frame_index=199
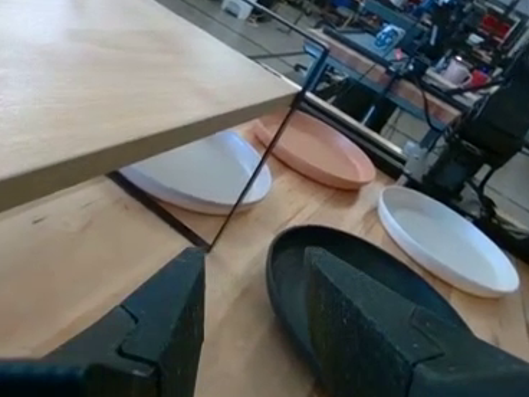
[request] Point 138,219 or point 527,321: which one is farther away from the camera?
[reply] Of point 138,219 and point 527,321, the more remote from the camera is point 527,321.
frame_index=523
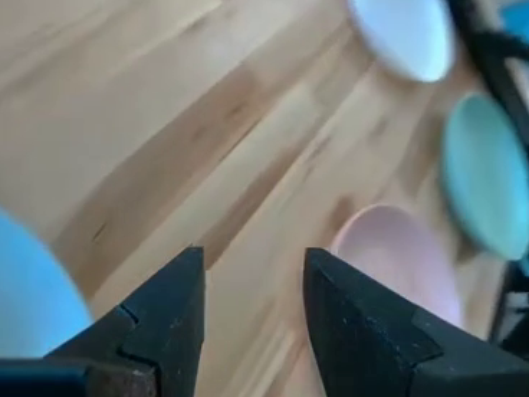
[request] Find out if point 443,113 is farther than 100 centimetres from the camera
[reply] no
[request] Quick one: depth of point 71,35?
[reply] Relative to the camera, point 71,35 sits at a depth of 26.2 centimetres.
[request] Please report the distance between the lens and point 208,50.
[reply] In camera coordinates, point 208,50 has a depth of 33.6 centimetres.
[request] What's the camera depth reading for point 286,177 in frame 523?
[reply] Point 286,177 in frame 523 appears at a camera distance of 36.7 centimetres.
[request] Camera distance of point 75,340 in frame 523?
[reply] Point 75,340 in frame 523 is at a depth of 6.1 centimetres.
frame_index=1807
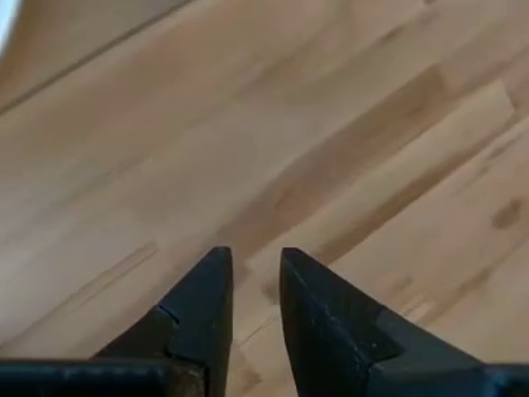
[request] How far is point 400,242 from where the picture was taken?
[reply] In camera coordinates, point 400,242 has a depth of 40.7 centimetres.
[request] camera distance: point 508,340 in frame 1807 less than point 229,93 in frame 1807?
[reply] no
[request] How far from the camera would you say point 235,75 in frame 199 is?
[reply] The depth of point 235,75 in frame 199 is 27.0 centimetres.
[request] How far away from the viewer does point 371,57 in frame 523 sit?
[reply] The distance between the lens and point 371,57 in frame 523 is 49.1 centimetres.
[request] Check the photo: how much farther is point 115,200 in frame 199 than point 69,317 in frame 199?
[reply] Relative to point 69,317 in frame 199, point 115,200 in frame 199 is further back by 10.7 centimetres.
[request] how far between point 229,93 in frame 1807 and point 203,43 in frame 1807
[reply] The direct distance between point 229,93 in frame 1807 and point 203,43 in frame 1807 works out to 4.1 centimetres.
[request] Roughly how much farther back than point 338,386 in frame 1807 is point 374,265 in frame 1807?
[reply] The distance from the camera to point 374,265 in frame 1807 minus the distance to point 338,386 in frame 1807 comes out to 32.6 centimetres.
